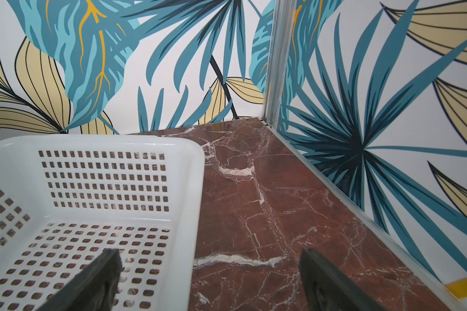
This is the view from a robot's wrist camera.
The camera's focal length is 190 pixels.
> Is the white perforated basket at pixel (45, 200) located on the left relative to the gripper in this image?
yes
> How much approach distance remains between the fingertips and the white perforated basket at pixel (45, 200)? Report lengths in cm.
13.1 centimeters in the pointing direction.
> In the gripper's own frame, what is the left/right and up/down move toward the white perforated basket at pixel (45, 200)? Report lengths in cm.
It's 21.6 centimeters to the left and 7.9 centimeters down in the gripper's frame.
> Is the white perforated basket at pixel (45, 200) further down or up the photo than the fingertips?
In the photo, the white perforated basket at pixel (45, 200) appears further up.
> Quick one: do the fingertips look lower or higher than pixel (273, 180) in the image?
The fingertips are lower in the image.
